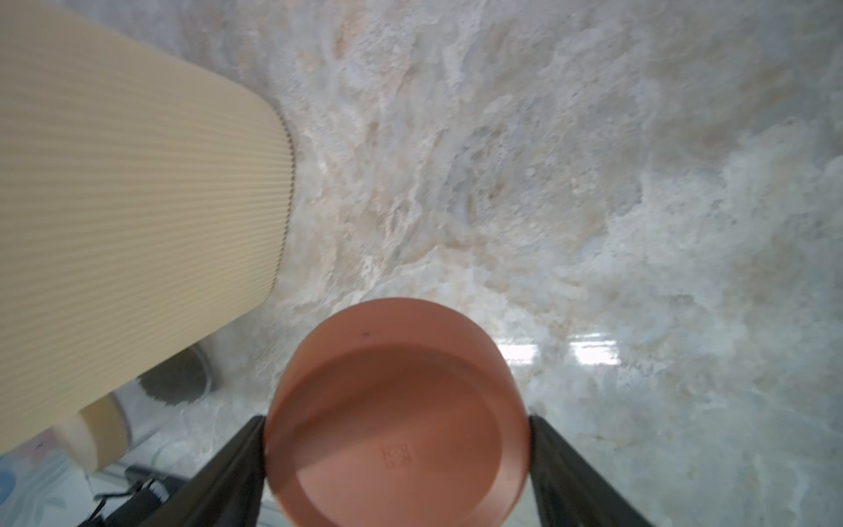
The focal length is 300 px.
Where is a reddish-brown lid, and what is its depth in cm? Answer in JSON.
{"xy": [396, 436], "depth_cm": 8.1}
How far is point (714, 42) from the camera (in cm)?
14.5
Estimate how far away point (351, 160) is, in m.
0.233
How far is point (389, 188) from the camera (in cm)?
22.6
